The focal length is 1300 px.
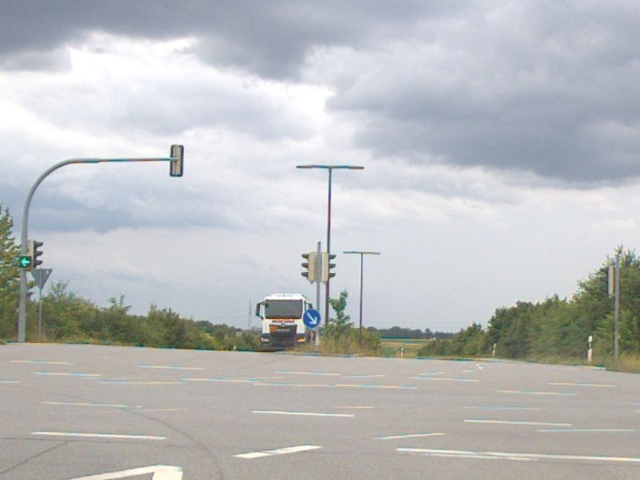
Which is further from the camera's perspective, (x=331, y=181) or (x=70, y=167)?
(x=331, y=181)

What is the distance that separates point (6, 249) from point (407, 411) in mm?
34564

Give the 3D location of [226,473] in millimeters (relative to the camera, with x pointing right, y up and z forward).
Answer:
(-833, -1985, 11608)

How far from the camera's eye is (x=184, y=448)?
13.5m

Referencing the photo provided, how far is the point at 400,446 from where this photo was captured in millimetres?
14142

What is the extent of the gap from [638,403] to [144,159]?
26.1m

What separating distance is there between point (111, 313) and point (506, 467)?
53652 mm

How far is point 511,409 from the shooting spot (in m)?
19.7

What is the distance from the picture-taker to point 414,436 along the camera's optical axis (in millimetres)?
15426

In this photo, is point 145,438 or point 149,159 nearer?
point 145,438

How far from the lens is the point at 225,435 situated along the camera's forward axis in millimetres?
14854

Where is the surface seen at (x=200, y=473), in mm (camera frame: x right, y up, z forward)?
(-1065, -1979, 11557)

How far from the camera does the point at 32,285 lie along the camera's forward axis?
51.0 meters

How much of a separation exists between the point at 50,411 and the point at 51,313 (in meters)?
36.9

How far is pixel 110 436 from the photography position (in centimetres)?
1433

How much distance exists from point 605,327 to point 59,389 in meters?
31.1

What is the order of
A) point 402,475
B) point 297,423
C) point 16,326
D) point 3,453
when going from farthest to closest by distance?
1. point 16,326
2. point 297,423
3. point 3,453
4. point 402,475

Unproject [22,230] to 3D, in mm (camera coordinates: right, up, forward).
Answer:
(-9922, 278, 44523)

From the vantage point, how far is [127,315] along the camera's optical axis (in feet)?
220

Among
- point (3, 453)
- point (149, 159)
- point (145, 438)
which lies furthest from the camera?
point (149, 159)

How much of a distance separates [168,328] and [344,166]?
108 feet

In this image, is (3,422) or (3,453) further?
(3,422)

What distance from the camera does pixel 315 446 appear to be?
1392 cm
